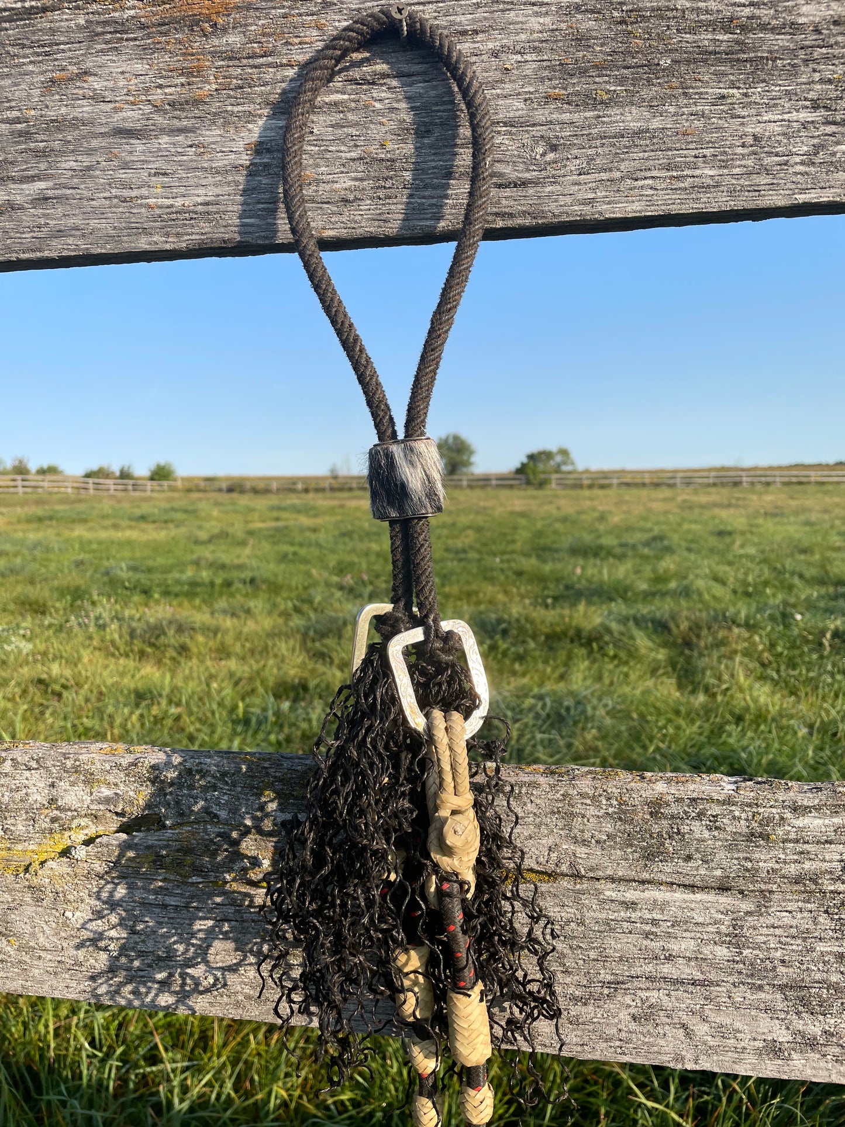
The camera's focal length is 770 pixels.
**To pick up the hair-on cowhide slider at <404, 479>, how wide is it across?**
Around 4 cm

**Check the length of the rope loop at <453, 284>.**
Around 32 cm

